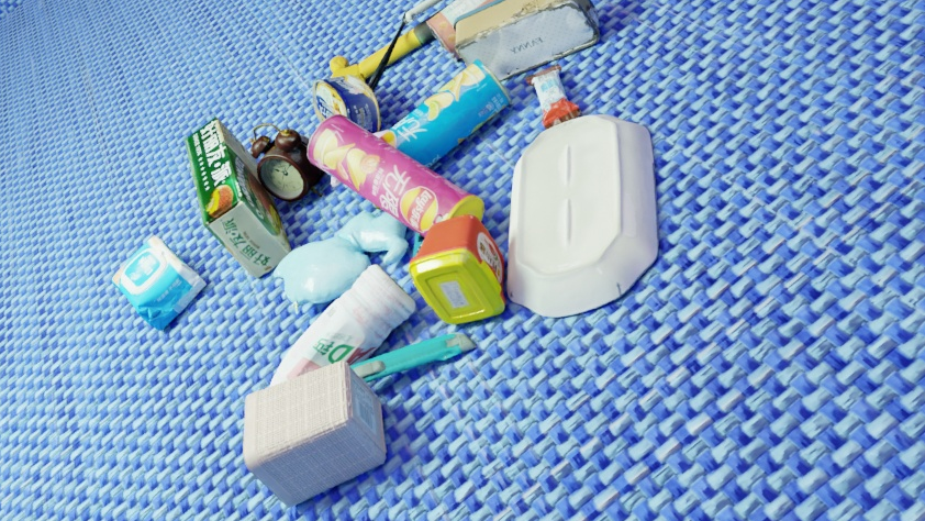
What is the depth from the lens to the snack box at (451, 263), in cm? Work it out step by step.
Edge pixels: (457, 216), (457, 324)
True size across the view ≈ 10.9 cm
Apparent size = 324 − 216 = 108 px
Focal length ≈ 1010 px
Depth = focal length × true size ÷ apparent size = 1010 × 10.9 ÷ 108 = 101.9 cm
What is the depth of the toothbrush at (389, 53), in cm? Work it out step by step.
Edge pixels: (408, 20), (369, 87)
True size across the view ≈ 10.8 cm
Apparent size = √((408 − 369)² + (87 − 20)²) = 78 px
Depth = focal length × true size ÷ apparent size = 1010 × 10.8 ÷ 78 = 139.8 cm
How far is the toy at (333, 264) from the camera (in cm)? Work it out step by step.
Edge pixels: (284, 292), (406, 228)
True size across the view ≈ 16.1 cm
Apparent size = √((406 − 284)² + (292 − 228)²) = 138 px
Depth = focal length × true size ÷ apparent size = 1010 × 16.1 ÷ 138 = 117.8 cm
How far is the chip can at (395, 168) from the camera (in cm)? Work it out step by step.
Edge pixels: (321, 122), (480, 217)
True size across the view ≈ 20.8 cm
Apparent size = √((480 − 321)² + (217 − 122)²) = 185 px
Depth = focal length × true size ÷ apparent size = 1010 × 20.8 ÷ 185 = 113.6 cm
